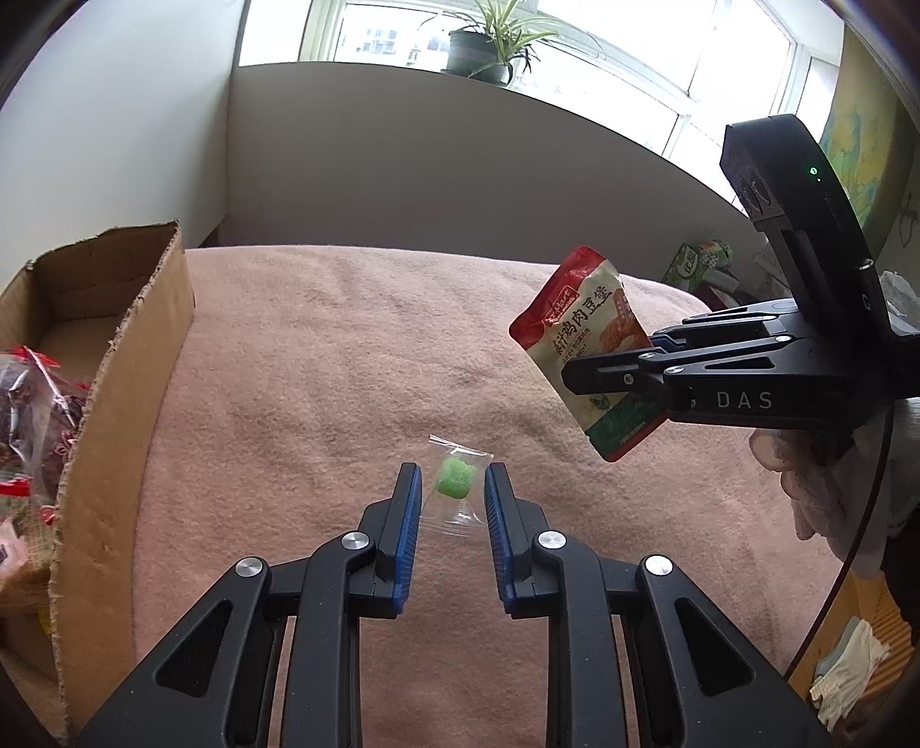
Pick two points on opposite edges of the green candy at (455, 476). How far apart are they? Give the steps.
True size ~ 1.4 cm
Opposite edges: (449, 497), (461, 459)
Size in the image = sqrt((461 - 449)**2 + (497 - 459)**2) = 40 px
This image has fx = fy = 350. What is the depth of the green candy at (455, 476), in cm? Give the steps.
Distance = focal length * true size / size in the image = 350 * 1.4 / 40 = 12.2 cm
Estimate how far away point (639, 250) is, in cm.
77.3
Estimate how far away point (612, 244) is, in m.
0.756
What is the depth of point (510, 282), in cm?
28.7
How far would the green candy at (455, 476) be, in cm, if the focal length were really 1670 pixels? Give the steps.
Distance = focal length * true size / size in the image = 1670 * 1.4 / 40 = 58.5 cm
